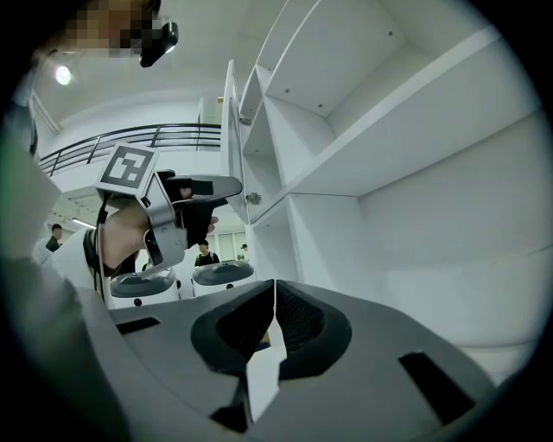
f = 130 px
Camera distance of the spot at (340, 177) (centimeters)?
about 19.8 centimeters

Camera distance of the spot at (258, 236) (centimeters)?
about 45.7 centimeters

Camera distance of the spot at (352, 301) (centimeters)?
about 6.6 centimeters

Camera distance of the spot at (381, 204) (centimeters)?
about 27.6 centimeters

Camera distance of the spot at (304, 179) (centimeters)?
about 19.1 centimeters

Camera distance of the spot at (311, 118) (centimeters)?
about 34.2 centimeters

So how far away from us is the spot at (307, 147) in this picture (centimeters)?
about 28.8 centimeters

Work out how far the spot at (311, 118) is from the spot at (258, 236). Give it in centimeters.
about 42.9 centimeters

